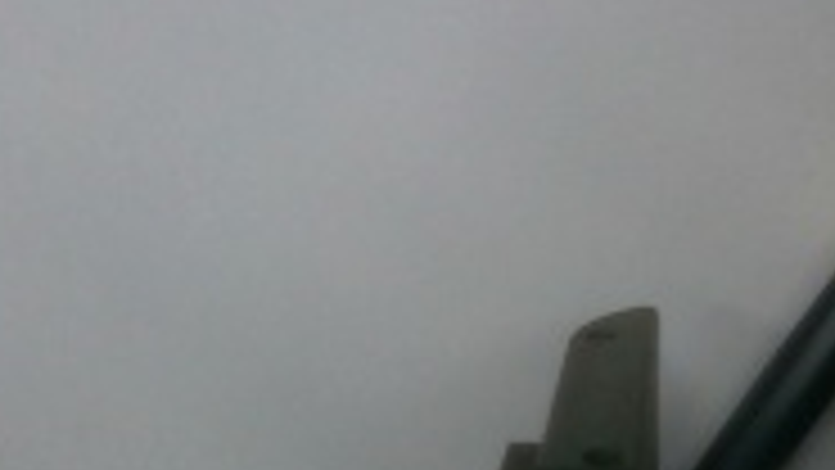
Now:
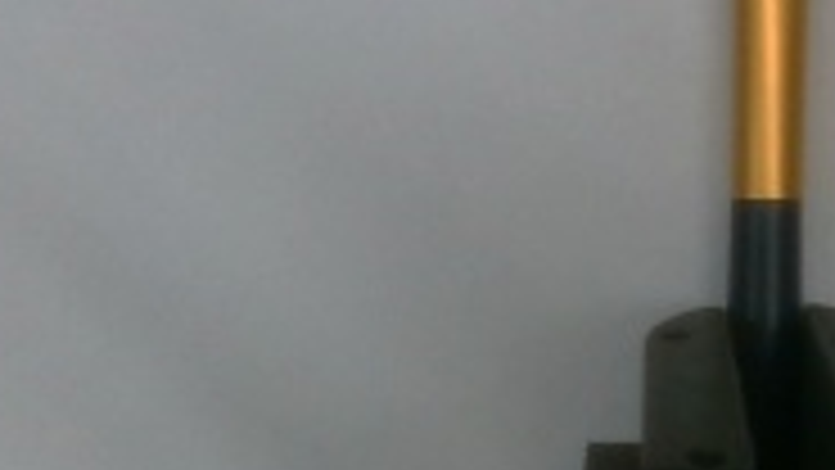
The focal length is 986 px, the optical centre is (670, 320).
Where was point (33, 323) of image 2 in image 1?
[57, 466]
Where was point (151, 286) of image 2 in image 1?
[174, 414]
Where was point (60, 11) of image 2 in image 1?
[88, 169]
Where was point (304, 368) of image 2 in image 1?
out of view
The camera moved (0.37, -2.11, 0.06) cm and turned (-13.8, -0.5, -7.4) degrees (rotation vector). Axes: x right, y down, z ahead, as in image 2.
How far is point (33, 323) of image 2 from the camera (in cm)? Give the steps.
Same point in image 1: (57, 466)
Lens distortion: small
With the camera's turn undone = (57, 466) rotated by (13.8, 0.5, 7.4) degrees = (69, 148)
Disparity in y = 148 − 323 = -175 px
Pixels from centre = 148 − 320 = -172 px
Depth = (focal length × move down − pixels from centre × move ahead) / disparity = (986 × (-2.11) − (-172) × 0.06) / (-175) = (-2080.46 − (-10.32)) / (-175) = -2070.14 / (-175) = 11.8 cm
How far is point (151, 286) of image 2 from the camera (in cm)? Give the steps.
Same point in image 1: (174, 414)
Lens distortion: small
With the camera's turn undone = (174, 414) rotated by (13.8, 0.5, 7.4) degrees = (185, 111)
Disparity in y = 111 − 286 = -175 px
Pixels from centre = 111 − 320 = -209 px
Depth = (focal length × move down − pixels from centre × move ahead) / disparity = (986 × (-2.11) − (-209) × 0.06) / (-175) = (-2080.46 − (-12.54)) / (-175) = -2067.92 / (-175) = 11.8 cm
